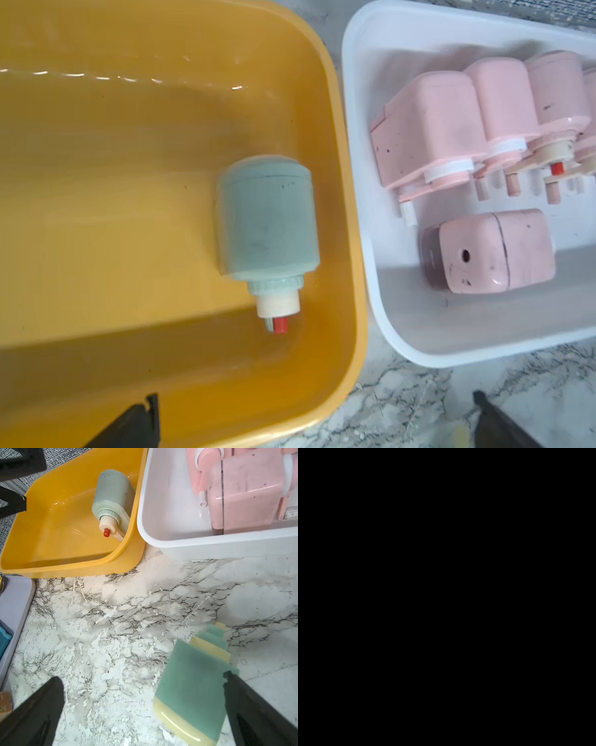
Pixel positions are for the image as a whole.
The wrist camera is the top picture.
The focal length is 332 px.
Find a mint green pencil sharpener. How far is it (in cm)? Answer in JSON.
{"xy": [265, 222], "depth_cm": 17.6}
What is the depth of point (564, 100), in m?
0.261
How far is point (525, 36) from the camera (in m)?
0.293
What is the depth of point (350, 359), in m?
0.197
